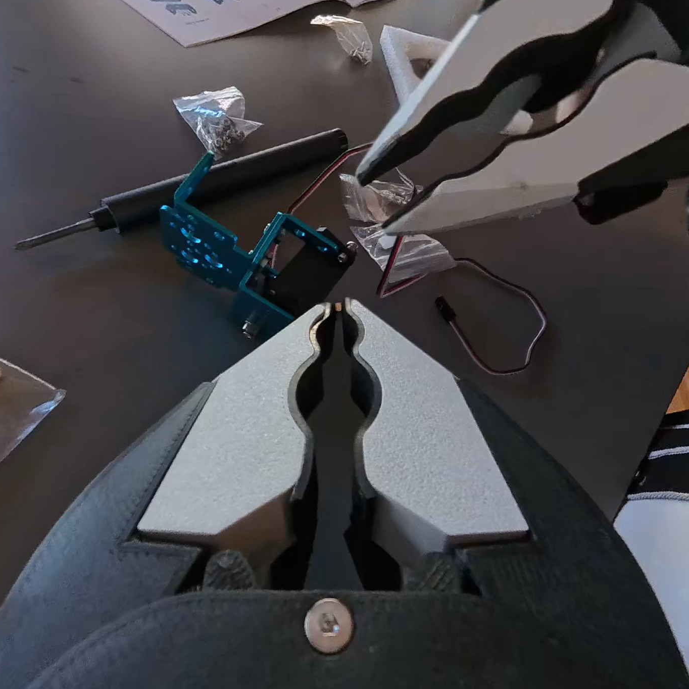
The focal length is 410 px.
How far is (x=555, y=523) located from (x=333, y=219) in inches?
8.14

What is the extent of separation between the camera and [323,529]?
0.154 m

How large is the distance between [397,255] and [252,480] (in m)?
0.158

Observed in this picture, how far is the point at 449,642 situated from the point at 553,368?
20.6 cm

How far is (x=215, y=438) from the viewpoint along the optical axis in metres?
0.081

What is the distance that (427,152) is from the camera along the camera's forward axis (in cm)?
30.5

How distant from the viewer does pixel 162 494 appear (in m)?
0.071

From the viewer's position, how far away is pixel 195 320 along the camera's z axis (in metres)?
0.184

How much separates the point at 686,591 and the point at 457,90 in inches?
8.15

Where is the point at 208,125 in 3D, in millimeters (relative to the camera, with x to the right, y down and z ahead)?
(-83, -134, 246)

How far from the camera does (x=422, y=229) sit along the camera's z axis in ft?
0.497

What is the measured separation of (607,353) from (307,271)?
0.640 feet

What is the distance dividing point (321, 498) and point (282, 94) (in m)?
0.279

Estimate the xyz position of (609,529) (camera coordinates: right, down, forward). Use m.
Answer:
(0.042, 0.029, 0.065)

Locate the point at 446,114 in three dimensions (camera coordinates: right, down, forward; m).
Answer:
(0.037, -0.083, 0.146)

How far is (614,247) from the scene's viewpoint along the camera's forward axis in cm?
30.5

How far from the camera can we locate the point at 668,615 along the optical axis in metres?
0.160

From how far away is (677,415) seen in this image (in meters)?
0.234

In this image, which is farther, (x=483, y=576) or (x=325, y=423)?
(x=325, y=423)
